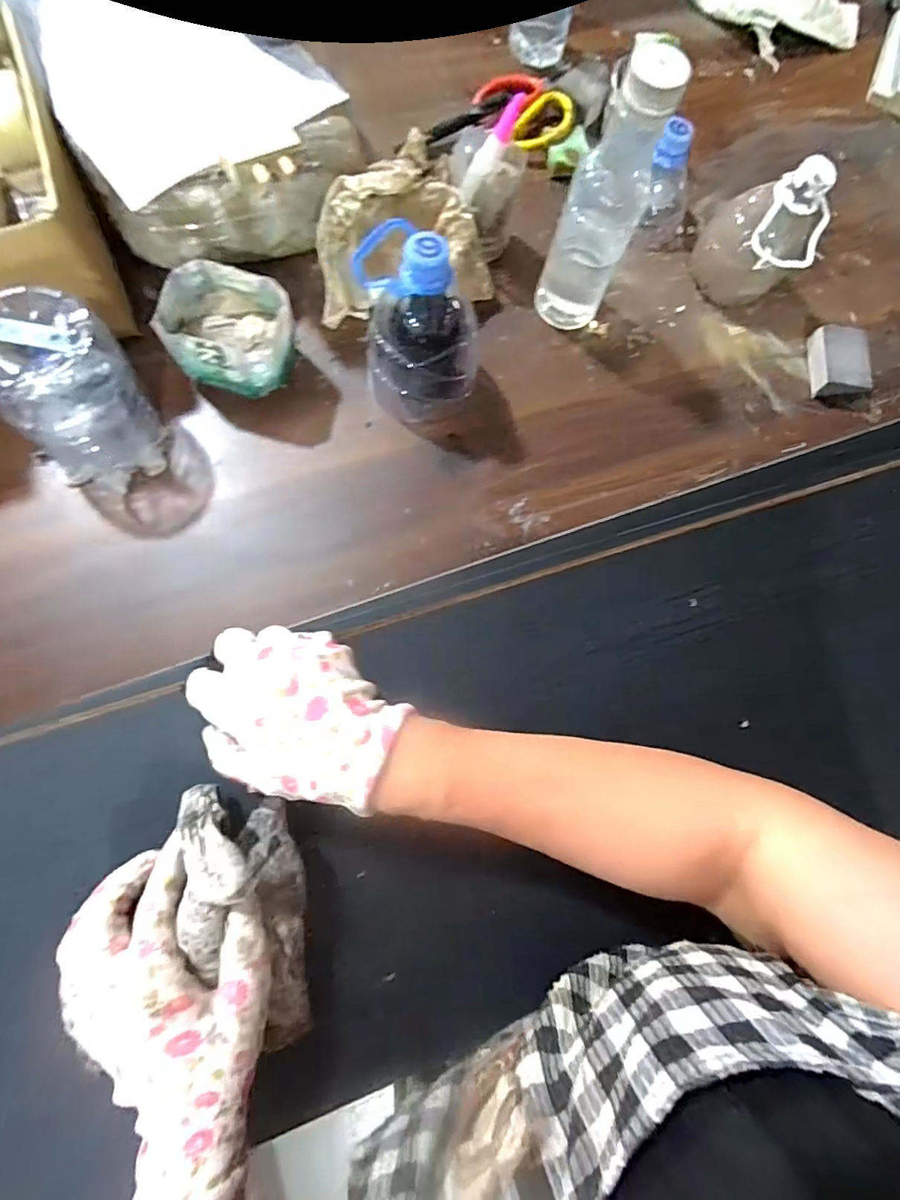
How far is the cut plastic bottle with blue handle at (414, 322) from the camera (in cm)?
44.2
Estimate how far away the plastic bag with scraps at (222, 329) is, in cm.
46.5
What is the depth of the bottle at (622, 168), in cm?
44.6
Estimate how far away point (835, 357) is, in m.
0.534
